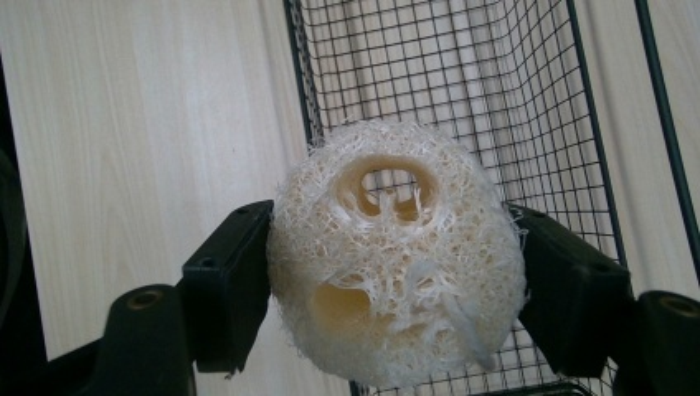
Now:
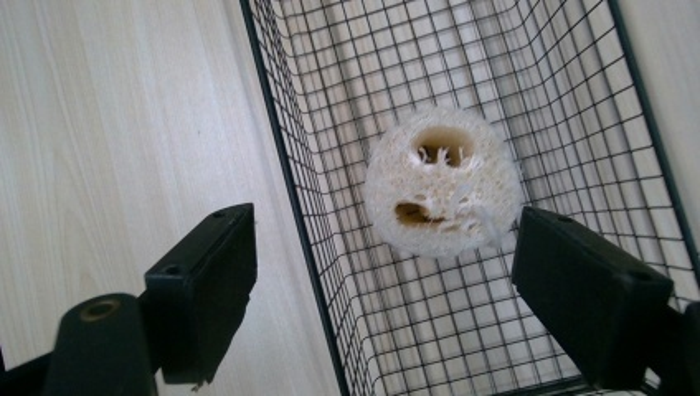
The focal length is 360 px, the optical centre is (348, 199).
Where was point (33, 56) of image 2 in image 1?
[90, 69]
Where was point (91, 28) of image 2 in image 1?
[144, 49]
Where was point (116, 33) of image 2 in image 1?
[166, 55]
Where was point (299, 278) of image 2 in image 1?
hidden
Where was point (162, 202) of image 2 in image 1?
[196, 208]
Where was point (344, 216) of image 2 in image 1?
hidden
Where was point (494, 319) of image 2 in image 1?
hidden
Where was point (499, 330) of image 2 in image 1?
hidden
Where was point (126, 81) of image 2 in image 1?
[171, 98]
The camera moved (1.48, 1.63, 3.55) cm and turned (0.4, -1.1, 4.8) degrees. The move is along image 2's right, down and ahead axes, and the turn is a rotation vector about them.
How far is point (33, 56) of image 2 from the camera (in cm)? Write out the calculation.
In image 1: (90, 69)
Lens distortion: small
With the camera's turn undone = (90, 69) rotated by (-0.4, 1.1, -4.8) degrees = (91, 95)
Disparity in x = 91 - 33 = 58 px
Pixels from centre = 91 - 348 = -257 px
Depth = (focal length × move right - pixels from centre × move ahead) / disparity = (360 × 1.48 - (-257) × 3.55) / 58 = (532.8 - (-912.35)) / 58 = 1445.15 / 58 = 24.9 cm
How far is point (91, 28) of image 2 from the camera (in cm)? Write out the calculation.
In image 1: (144, 49)
Lens distortion: small
With the camera's turn undone = (144, 49) rotated by (-0.4, 1.1, -4.8) degrees = (142, 71)
Disparity in x = 142 - 91 = 51 px
Pixels from centre = 142 - 348 = -206 px
Depth = (focal length × move right - pixels from centre × move ahead) / disparity = (360 × 1.48 - (-206) × 3.55) / 51 = (532.8 - (-731.3)) / 51 = 1264.1 / 51 = 24.8 cm
